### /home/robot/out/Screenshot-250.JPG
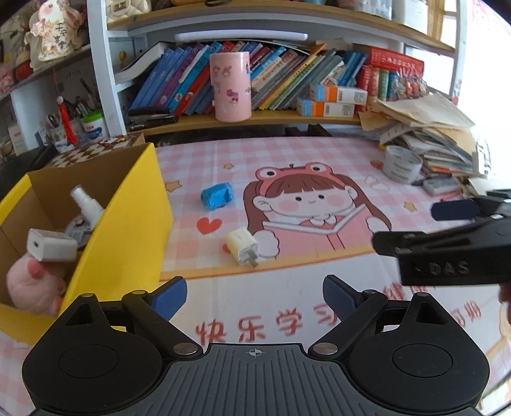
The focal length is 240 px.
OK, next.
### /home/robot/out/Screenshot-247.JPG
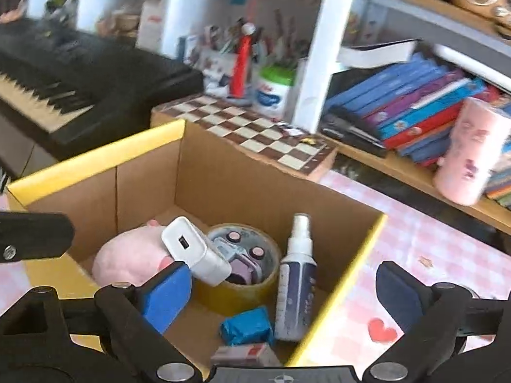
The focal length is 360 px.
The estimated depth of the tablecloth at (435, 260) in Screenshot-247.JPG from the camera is 46.2 centimetres.
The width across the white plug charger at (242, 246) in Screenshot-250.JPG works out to 3.0 centimetres.
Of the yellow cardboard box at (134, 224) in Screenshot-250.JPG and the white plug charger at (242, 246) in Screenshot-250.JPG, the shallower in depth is the yellow cardboard box.
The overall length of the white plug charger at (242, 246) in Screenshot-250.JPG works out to 4.6 centimetres.
